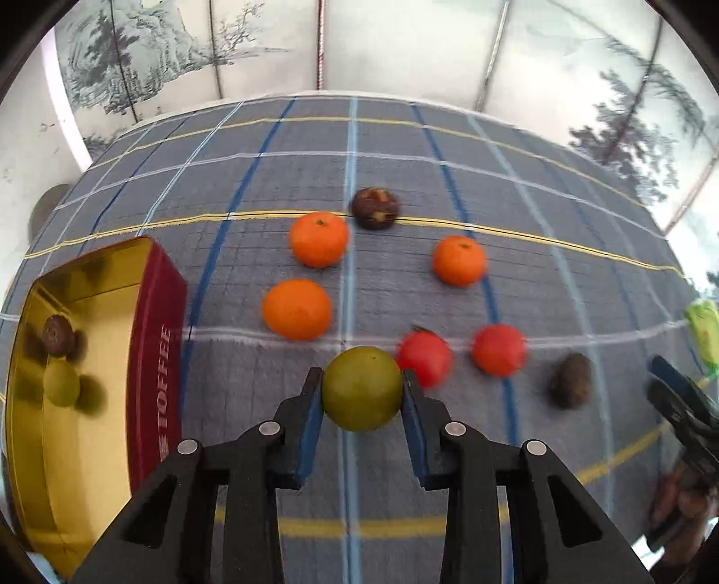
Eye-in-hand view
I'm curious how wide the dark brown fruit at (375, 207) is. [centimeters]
3.7 cm
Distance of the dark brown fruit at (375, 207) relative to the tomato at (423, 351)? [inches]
4.5 in
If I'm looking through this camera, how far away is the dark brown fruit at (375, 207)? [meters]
0.197 m
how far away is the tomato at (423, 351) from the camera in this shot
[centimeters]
13.7 cm
